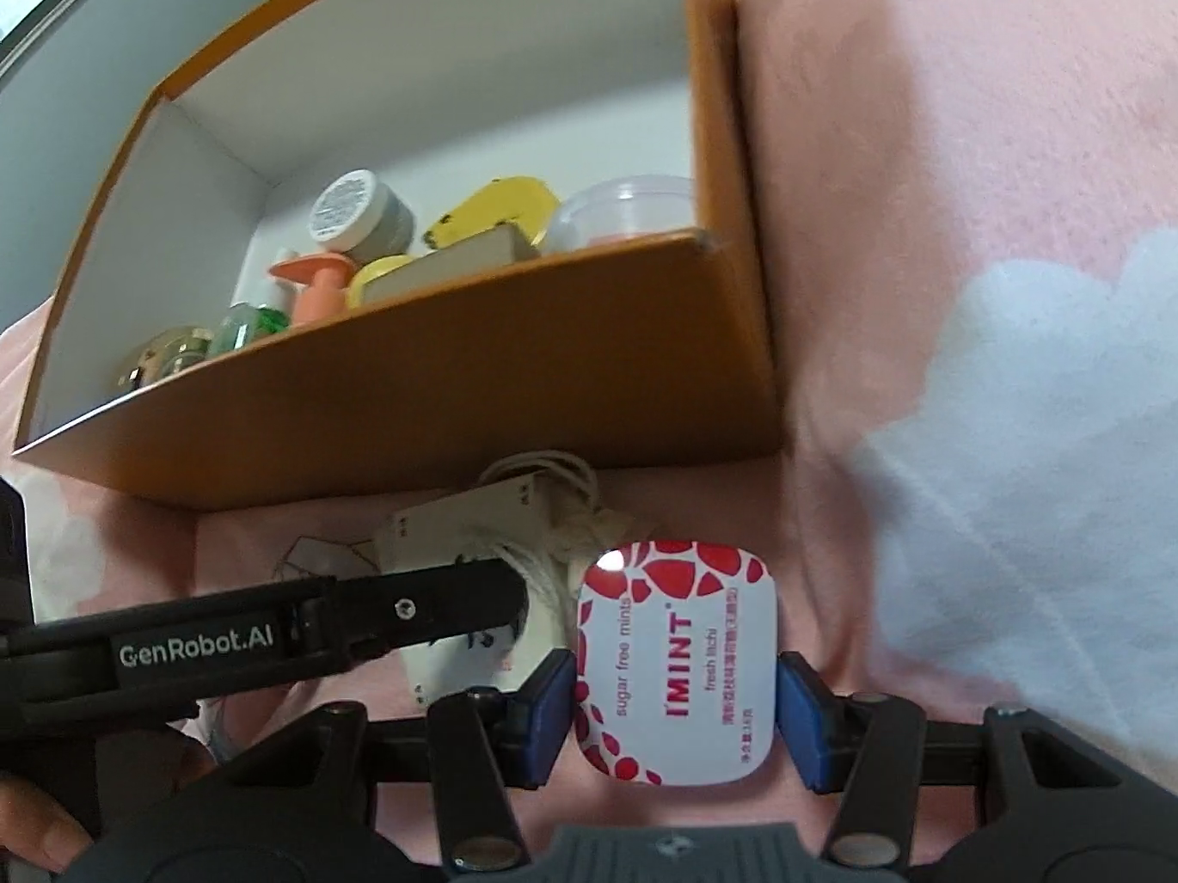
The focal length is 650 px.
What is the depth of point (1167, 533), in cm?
7.4
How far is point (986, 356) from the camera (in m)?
0.093
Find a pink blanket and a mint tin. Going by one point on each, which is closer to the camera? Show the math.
Pink blanket: pixel (1076, 193), depth ≈ 7.7 cm
Mint tin: pixel (675, 666), depth ≈ 13.0 cm
Comparison: 7.7 < 13.0
Answer: pink blanket
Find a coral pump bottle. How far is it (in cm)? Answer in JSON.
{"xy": [315, 281], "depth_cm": 23.6}
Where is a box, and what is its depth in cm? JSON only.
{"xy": [481, 346], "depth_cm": 12.1}
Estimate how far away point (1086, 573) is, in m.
0.087
